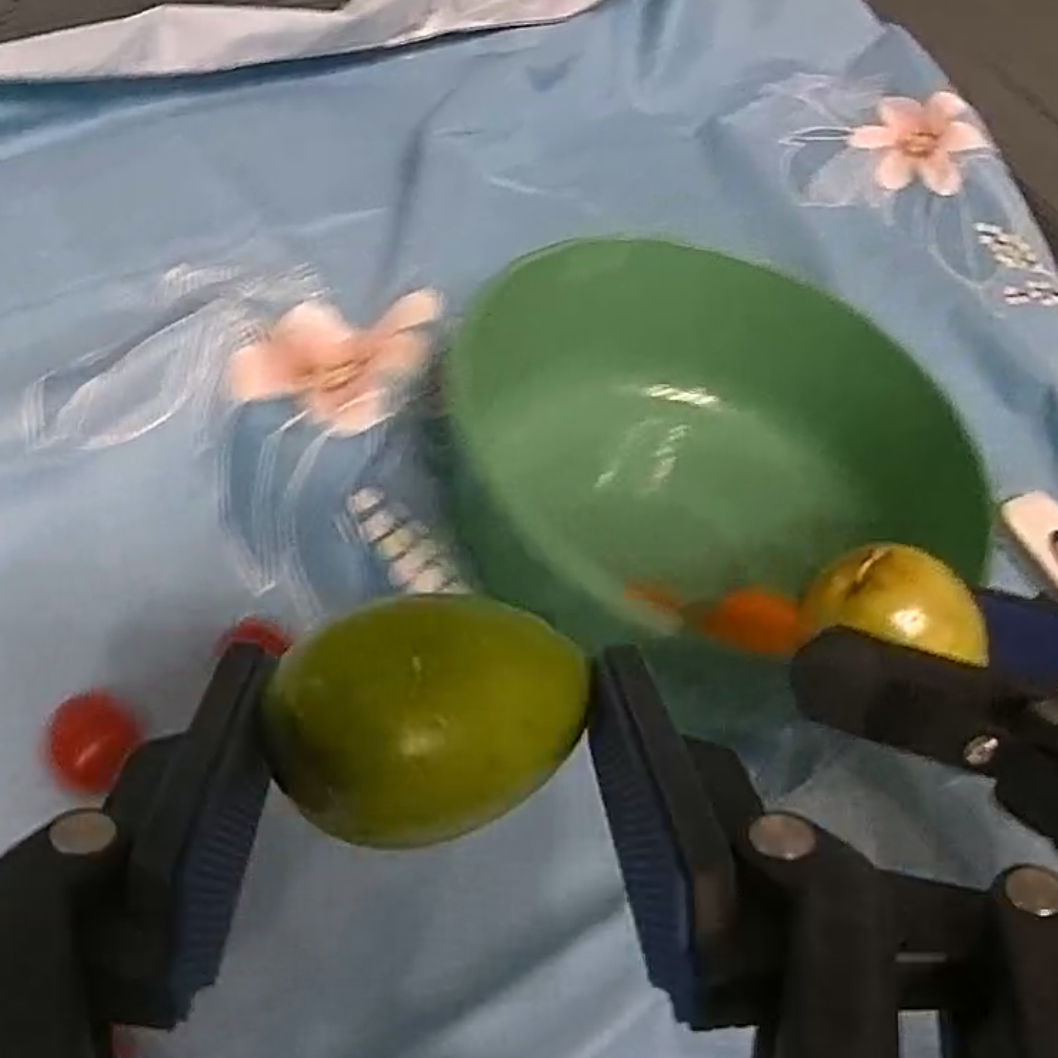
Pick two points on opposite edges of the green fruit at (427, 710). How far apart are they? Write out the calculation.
Actual size ≈ 3.0 cm
Edges: (411, 597), (447, 839)
Size in the image = √((447 - 411)² + (839 - 597)²) = 245 px
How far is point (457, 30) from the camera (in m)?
0.604
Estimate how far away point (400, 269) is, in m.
0.418
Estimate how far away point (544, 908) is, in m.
0.222
